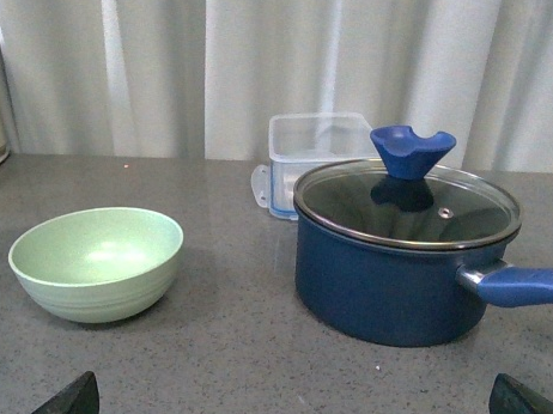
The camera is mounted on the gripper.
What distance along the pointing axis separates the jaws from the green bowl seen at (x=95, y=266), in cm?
30.0
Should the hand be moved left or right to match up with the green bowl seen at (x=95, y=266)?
left
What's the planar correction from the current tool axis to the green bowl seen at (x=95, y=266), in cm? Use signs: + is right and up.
(-14.5, -13.5)
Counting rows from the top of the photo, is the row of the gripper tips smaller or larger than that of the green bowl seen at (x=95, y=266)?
larger
